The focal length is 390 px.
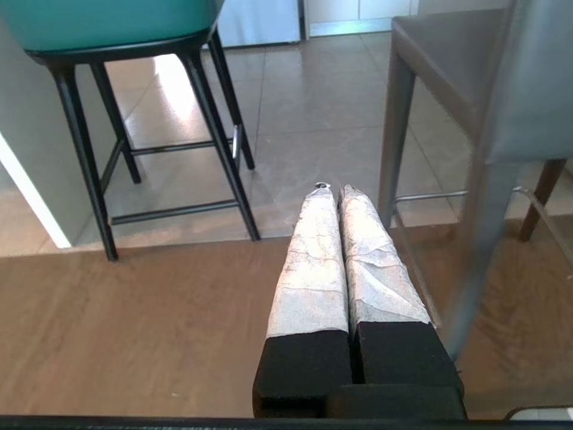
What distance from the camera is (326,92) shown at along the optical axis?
1.868 metres

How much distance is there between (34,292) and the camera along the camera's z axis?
1038mm

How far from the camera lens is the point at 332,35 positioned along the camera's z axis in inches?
100.17

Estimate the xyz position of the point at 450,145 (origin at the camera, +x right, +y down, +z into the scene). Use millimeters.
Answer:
(610, -259, 1413)

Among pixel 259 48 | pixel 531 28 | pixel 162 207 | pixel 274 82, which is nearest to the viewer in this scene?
pixel 531 28

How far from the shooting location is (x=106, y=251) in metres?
1.072

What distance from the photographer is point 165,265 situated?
1.072 meters

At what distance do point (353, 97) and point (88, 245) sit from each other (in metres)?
1.283

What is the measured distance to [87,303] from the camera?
3.259 feet

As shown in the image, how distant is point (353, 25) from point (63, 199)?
2.117m

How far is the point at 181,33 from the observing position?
757 mm

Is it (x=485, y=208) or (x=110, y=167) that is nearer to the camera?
(x=485, y=208)

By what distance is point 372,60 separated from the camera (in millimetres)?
2151

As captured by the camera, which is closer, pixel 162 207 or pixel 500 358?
pixel 500 358

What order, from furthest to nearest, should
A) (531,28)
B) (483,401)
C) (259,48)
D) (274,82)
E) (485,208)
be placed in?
(259,48) > (274,82) > (483,401) > (485,208) > (531,28)

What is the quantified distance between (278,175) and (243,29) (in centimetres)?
149.9

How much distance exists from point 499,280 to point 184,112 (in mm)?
1487

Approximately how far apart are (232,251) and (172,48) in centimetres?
53.9

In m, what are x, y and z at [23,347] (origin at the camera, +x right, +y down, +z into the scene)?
(-0.612, 0.308, 0.913)

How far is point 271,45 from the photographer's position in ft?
8.189

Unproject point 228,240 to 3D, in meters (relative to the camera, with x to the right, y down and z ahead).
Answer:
(-0.164, 0.075, 1.125)

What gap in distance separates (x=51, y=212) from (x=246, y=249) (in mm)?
542

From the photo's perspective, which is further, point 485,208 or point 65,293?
point 65,293
